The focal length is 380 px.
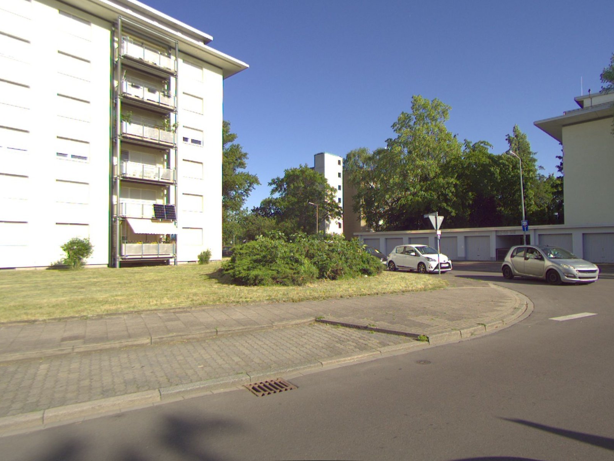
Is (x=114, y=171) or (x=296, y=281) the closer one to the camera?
(x=296, y=281)

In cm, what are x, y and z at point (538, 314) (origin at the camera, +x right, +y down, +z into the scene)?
(492, 172, 785)

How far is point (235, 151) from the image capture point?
7223 centimetres

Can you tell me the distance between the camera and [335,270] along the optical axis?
43.5ft

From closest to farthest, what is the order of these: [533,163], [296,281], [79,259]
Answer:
[296,281]
[79,259]
[533,163]

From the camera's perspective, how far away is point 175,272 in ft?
52.4

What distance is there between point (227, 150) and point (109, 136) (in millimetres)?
43020

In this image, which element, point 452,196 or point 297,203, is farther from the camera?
point 297,203

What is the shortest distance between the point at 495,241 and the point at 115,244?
30.3 m

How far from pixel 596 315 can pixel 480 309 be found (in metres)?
2.26

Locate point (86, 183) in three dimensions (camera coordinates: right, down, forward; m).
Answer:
(-15.43, -3.14, 27.01)

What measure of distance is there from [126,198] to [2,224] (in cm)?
771

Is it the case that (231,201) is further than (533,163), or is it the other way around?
(533,163)

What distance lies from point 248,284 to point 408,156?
1411 inches

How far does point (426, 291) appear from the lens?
1043 cm

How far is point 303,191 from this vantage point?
203ft

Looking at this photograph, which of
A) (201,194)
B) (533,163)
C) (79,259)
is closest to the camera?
(79,259)

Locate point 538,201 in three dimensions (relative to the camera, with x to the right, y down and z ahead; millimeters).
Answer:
(47576, -5763, 76134)

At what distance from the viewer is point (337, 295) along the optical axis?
9573 mm

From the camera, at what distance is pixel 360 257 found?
14912mm

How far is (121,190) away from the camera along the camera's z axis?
1147 inches

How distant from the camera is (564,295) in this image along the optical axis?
416 inches

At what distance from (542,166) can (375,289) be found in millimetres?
82712
